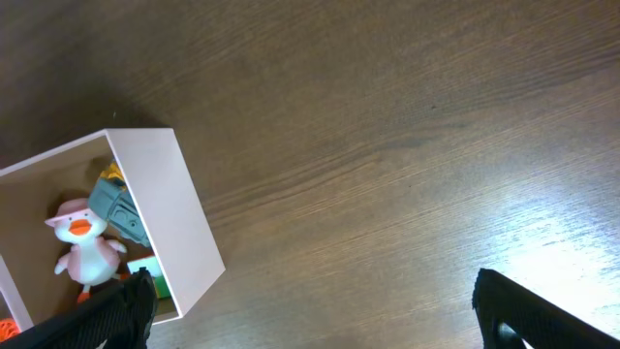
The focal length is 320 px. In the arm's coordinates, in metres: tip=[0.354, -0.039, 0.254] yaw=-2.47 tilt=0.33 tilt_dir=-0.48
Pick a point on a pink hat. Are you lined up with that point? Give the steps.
Pink hat: at (72, 206)
Spot straight below the gripper: (341, 175)
Gap right in the image ≈ -0.310 m
Gap up in the image ≈ -0.041 m
Image right, in the arm's axes = (cos(yaw), sin(yaw)) = (cos(-2.47), sin(-2.47)) = (-0.783, -0.622)
Image up, in the arm's axes = (-sin(yaw), cos(yaw)) = (0.622, -0.783)
Move = gap right × image right + gap up × image up = -0.310 × (-0.783, -0.622) + (-0.041) × (0.622, -0.783) = (0.217, 0.225) m
Goal = tip + move = (0.354, -0.039) + (0.217, 0.225) = (0.571, 0.186) m
Length of the move = √(0.217² + 0.225²) = 0.313 m
Lined up (within 0.02 m)? 0.313 ≥ 0.02, so no
